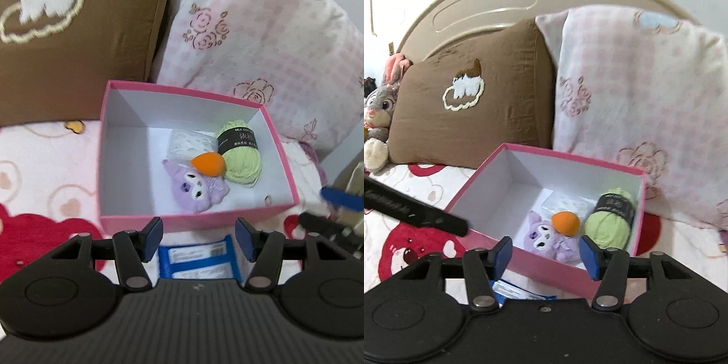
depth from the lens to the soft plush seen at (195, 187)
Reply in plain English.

That's 0.329 m.

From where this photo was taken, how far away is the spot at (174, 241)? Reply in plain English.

Maybe 0.326 m.

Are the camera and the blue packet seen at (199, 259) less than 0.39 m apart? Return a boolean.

True

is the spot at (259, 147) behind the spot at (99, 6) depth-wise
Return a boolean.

True

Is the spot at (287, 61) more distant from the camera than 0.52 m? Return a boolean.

False

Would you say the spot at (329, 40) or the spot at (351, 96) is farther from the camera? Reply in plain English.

The spot at (351, 96) is further.

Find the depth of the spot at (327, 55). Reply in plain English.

Roughly 0.294 m.

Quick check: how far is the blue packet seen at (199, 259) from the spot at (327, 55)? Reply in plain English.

I'd say 0.470 m.

